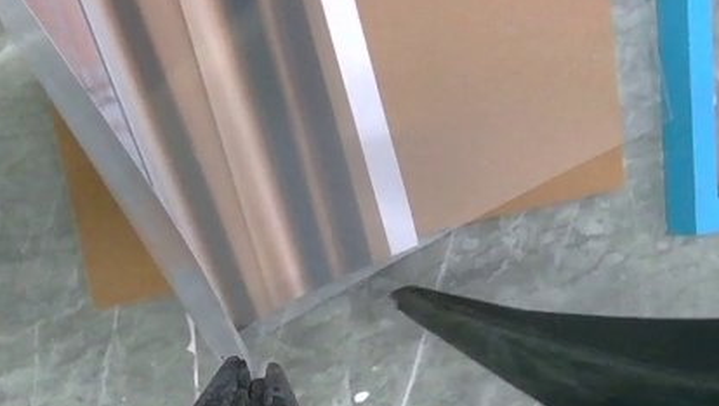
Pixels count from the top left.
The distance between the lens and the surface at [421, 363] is 15.2 inches.
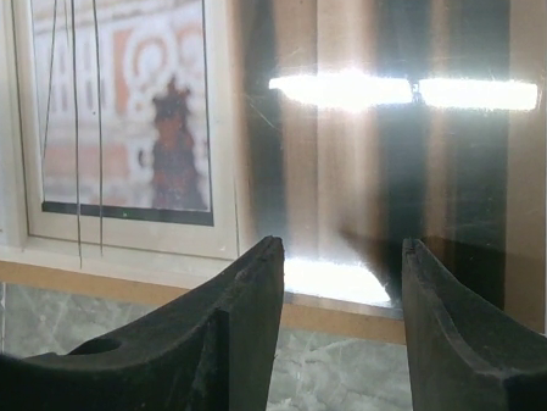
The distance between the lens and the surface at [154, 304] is 8.8 inches.
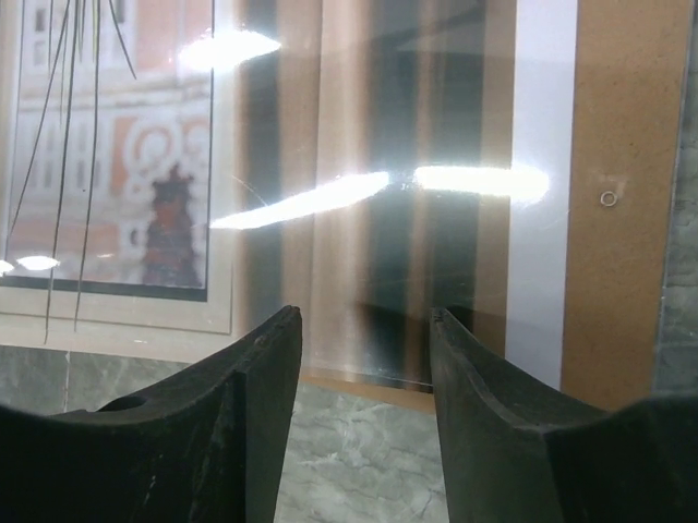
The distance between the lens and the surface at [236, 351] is 4.2 inches.
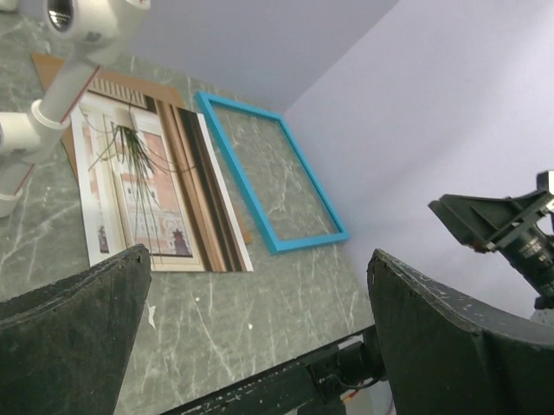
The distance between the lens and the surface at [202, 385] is 19.9 inches.
